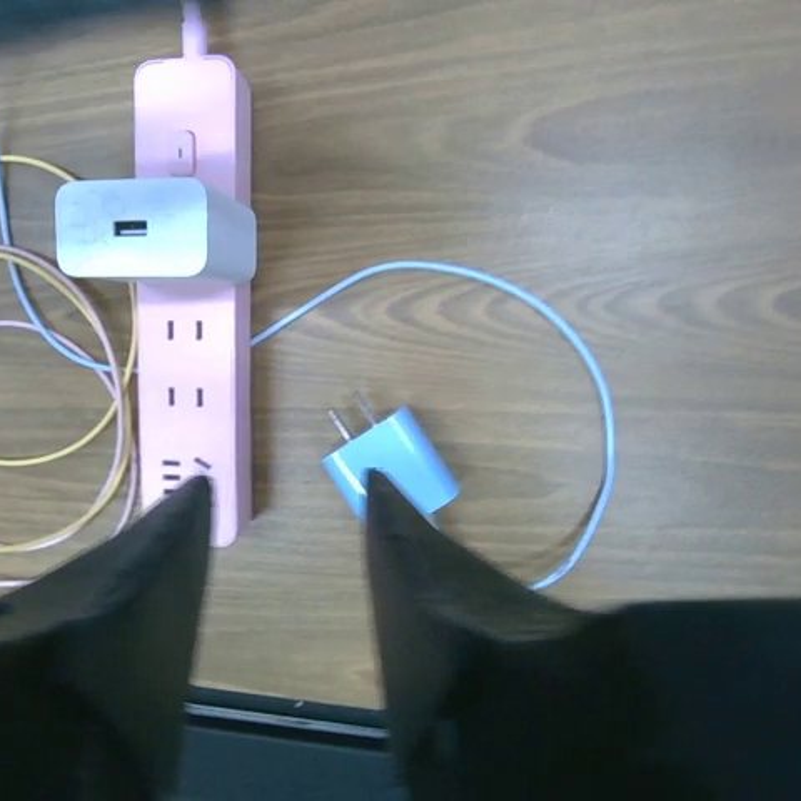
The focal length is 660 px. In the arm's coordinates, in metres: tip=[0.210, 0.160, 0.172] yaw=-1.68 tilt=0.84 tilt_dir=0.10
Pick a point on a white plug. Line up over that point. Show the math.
White plug: pixel (124, 229)
Where the gripper would land: (366, 436)
Offset right in the image ~ -0.070 m
Offset up in the image ~ 0.074 m
Image right, in the arm's axes = (cos(yaw), sin(yaw)) = (cos(-1.68), sin(-1.68)) = (-0.109, -0.994)
Image up, in the arm's axes = (-sin(yaw), cos(yaw)) = (0.994, -0.109)
Move = offset right * image right + offset up * image up = -0.070 * (-0.109, -0.994) + 0.074 * (0.994, -0.109) = (0.081, 0.062) m
Target = tip + move = (0.210, 0.160) + (0.081, 0.062) = (0.291, 0.222) m
Distance to move = sqrt(0.081**2 + 0.062**2) = 0.102 m
Lined up before the move (within 0.02 m)? 0.102 >= 0.02, so no
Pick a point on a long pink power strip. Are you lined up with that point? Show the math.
Long pink power strip: pixel (194, 99)
Where the gripper would land: (366, 436)
Offset right in the image ~ -0.066 m
Offset up in the image ~ 0.136 m
Image right, in the arm's axes = (cos(yaw), sin(yaw)) = (cos(-1.68), sin(-1.68)) = (-0.109, -0.994)
Image up, in the arm's axes = (-sin(yaw), cos(yaw)) = (0.994, -0.109)
Move = offset right * image right + offset up * image up = -0.066 * (-0.109, -0.994) + 0.136 * (0.994, -0.109) = (0.142, 0.051) m
Target = tip + move = (0.210, 0.160) + (0.142, 0.051) = (0.352, 0.211) m
Distance to move = sqrt(0.142**2 + 0.051**2) = 0.151 m
Lined up (within 0.02 m)? 0.151 >= 0.02, so no
